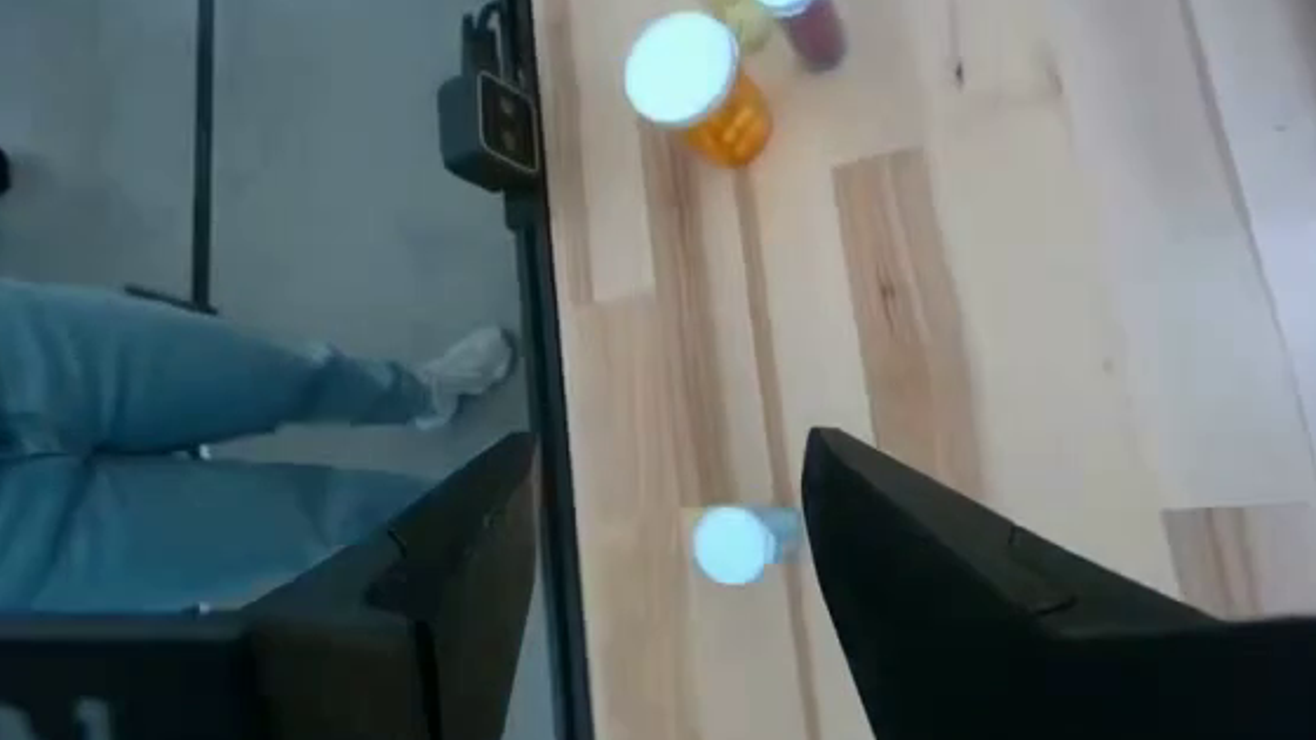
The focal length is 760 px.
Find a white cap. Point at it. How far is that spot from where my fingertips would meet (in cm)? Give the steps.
Where the fingertips would meet: pixel (681, 458), depth ≈ 10.9 cm
White cap: pixel (685, 57), depth ≈ 29.3 cm
Ahead = object depth - fingertip depth = 29.3 - 10.9 = 18.4 cm
Right of the fingertips ≈ 1.9 cm
Down from the fingertips ≈ -12.3 cm
Total distance = √(ahead² + right² + down²) = √(18.4² + 1.9² + (-12.3)²) = 22.2 cm
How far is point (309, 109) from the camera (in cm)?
156.8
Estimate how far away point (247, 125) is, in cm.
165.8
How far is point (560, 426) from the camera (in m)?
0.373
